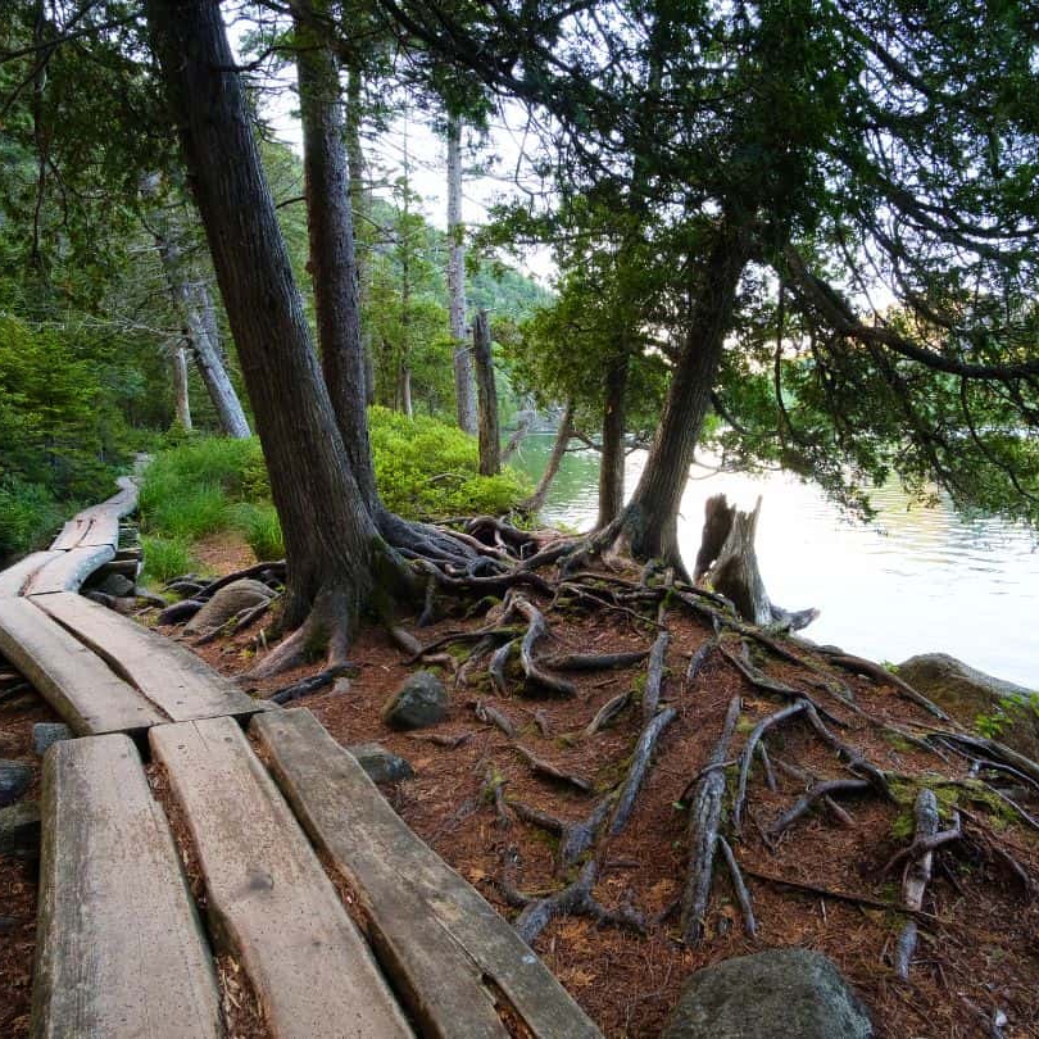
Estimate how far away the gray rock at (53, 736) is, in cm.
345.1
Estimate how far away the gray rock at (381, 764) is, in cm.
368.2
